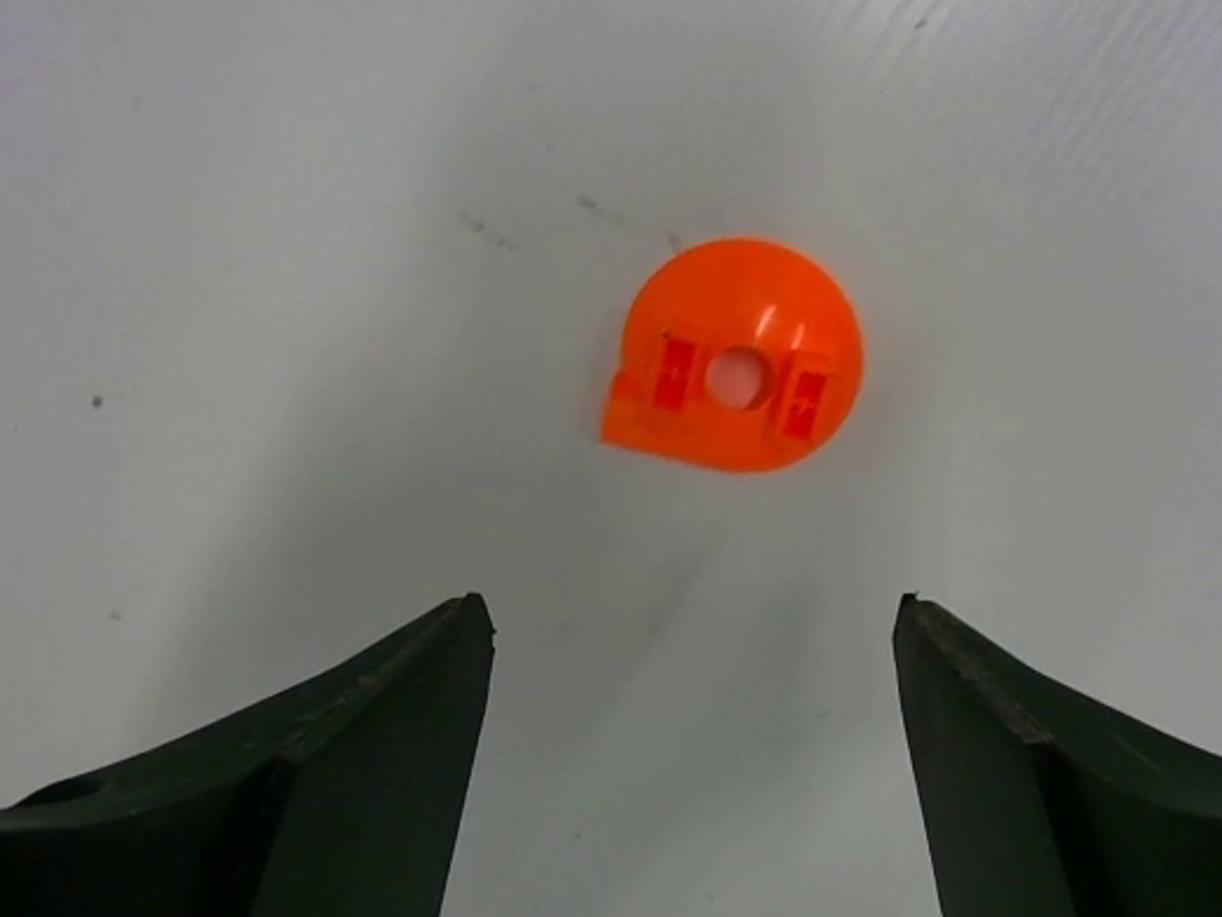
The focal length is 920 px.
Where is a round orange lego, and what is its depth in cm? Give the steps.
Location: (735, 378)
Opposite edges: (624, 326), (859, 383)
Size in pixels = √((859 - 624)² + (383 - 326)²) = 242 px
Physical size ≈ 4.6 cm
Depth = focal length × physical size / size in pixels = 920 × 4.6 / 242 = 17.5 cm
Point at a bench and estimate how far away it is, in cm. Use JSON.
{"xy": [1192, 228], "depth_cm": 16.6}
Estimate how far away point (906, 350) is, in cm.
17.8
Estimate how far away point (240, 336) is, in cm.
18.3
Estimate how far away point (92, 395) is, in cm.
19.0
